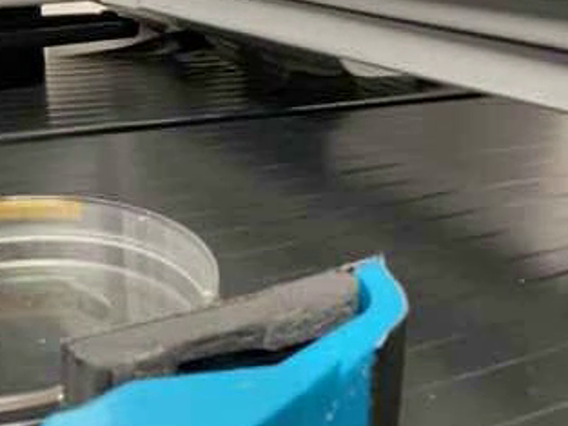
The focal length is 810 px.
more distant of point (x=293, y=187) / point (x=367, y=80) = point (x=367, y=80)
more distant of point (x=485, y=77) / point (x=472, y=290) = point (x=485, y=77)
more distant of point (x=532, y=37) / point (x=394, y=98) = point (x=394, y=98)
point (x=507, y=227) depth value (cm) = 28.2
